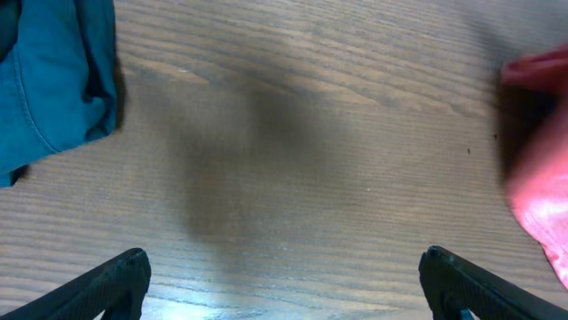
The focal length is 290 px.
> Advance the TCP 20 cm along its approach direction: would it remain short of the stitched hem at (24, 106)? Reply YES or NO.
NO
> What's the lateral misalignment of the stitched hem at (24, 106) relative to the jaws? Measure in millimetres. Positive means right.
-162
